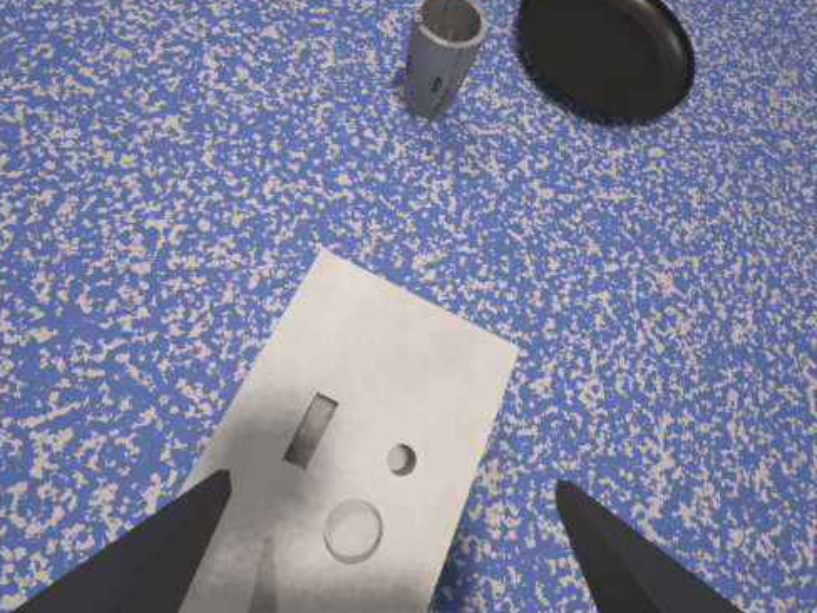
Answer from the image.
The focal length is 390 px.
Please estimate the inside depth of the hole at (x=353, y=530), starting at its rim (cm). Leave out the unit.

0.9

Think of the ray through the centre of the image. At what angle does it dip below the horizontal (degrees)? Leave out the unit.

71

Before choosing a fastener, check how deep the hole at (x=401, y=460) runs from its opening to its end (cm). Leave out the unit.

1.9

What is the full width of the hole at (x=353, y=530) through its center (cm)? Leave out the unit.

2.4

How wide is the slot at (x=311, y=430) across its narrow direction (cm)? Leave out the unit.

1.1

